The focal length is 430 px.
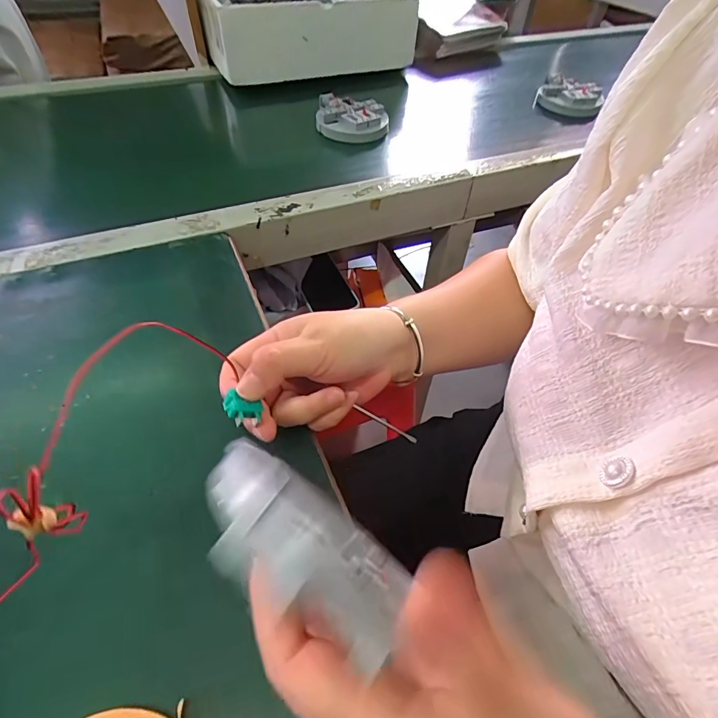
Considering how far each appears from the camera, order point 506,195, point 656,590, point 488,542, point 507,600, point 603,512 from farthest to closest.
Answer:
point 506,195 > point 488,542 > point 507,600 > point 603,512 > point 656,590

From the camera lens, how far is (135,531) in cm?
25.7

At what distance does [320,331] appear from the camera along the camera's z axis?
280 millimetres

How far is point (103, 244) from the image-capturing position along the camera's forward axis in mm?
424

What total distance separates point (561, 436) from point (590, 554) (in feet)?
0.204

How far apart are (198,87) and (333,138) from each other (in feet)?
0.994

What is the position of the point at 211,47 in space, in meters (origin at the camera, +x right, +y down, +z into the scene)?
(-0.237, -0.500, 0.689)

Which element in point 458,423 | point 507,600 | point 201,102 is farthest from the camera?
point 201,102

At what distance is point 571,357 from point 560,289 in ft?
0.146

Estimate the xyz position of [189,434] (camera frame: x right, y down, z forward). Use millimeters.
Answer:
(-118, 52, 300)

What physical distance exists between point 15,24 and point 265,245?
0.747 meters

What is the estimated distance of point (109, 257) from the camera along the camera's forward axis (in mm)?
418

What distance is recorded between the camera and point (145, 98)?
0.709 metres

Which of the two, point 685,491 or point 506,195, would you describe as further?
point 506,195

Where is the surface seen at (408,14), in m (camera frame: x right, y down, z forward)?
(0.082, -0.565, 0.705)

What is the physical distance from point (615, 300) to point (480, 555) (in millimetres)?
235

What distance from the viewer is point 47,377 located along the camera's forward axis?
323 mm

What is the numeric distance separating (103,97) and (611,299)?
839 millimetres

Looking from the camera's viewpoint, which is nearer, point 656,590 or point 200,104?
point 656,590

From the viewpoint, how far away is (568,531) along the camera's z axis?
228 millimetres

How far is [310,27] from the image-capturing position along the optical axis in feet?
2.163

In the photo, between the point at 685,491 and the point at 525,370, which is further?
the point at 525,370

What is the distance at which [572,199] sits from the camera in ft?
0.865
